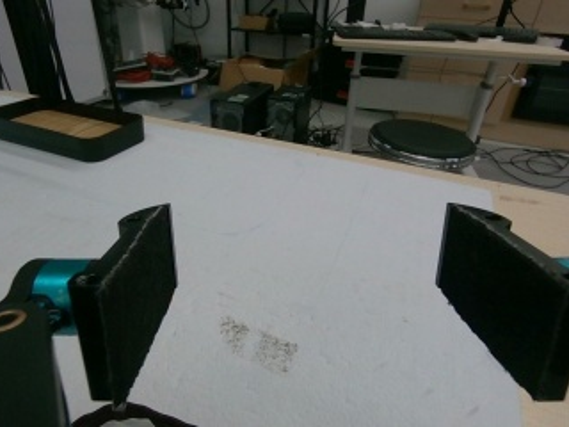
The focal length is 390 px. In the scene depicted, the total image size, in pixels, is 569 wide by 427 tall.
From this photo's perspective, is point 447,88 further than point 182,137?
Yes

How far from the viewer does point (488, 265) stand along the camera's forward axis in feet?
0.287

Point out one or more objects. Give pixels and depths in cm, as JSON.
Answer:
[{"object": "round stool", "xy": [422, 141], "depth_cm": 117.6}, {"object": "smudgy stain", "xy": [264, 344], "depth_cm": 23.4}]

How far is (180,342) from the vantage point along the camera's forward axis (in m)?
0.231

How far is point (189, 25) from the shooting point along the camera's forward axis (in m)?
3.378

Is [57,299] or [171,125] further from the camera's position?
[171,125]

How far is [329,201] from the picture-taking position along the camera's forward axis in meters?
0.387

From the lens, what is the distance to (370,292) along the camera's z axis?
0.278 metres

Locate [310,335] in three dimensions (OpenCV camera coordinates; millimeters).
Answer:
(16, 76, 242)

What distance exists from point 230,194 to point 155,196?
7.4cm

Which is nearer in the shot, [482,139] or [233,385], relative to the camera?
[233,385]

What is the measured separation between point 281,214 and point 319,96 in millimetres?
2724

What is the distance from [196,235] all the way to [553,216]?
368mm

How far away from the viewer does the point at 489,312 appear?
0.087 m

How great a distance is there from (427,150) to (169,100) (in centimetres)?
229.8

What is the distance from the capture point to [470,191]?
424mm

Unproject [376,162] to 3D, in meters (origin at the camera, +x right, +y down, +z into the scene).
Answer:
(0.110, -0.061, 0.473)

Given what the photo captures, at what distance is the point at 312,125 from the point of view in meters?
2.494
